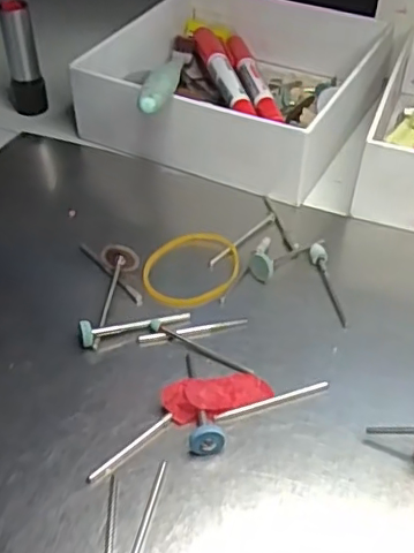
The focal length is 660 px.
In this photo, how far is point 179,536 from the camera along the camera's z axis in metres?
0.20

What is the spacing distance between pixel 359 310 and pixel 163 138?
0.14 m

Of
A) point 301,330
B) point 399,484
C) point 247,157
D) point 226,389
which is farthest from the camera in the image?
point 247,157

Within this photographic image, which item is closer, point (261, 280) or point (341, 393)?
point (341, 393)

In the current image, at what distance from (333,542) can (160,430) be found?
6.7 centimetres

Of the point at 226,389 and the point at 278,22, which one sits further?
the point at 278,22

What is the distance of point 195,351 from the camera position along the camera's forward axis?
0.25 metres

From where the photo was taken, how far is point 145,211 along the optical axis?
1.167 feet

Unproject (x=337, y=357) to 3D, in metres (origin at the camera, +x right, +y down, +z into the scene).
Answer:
(0.050, 0.031, 0.248)

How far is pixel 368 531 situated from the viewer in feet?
0.65

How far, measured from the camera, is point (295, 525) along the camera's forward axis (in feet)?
0.66

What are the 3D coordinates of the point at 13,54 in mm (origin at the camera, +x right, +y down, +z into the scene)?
(-105, -120, 362)

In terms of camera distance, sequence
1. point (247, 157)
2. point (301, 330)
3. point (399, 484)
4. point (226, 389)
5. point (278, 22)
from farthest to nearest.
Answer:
point (278, 22)
point (247, 157)
point (301, 330)
point (226, 389)
point (399, 484)

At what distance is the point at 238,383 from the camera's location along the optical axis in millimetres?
235

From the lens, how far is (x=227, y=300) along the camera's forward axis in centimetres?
27.2

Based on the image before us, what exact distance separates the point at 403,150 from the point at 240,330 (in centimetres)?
10.7

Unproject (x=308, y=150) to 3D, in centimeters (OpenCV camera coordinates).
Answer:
(4.7, -5.8, 30.4)

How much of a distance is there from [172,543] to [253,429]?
0.05 meters

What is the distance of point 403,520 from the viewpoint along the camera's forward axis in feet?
0.66

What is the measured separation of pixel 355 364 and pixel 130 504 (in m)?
0.10

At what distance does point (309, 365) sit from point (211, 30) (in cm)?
26.2

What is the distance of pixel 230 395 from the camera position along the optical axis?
231 mm

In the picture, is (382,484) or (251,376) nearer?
(382,484)
